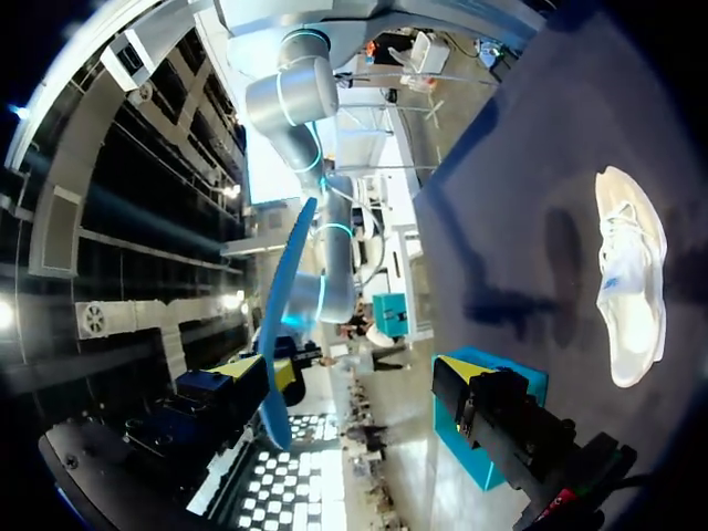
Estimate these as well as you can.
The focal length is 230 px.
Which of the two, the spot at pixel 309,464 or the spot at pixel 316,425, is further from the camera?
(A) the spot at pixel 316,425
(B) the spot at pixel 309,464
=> (A) the spot at pixel 316,425
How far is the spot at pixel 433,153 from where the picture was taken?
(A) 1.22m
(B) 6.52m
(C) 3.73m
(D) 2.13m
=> (D) 2.13m
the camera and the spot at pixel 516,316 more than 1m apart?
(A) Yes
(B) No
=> (B) No
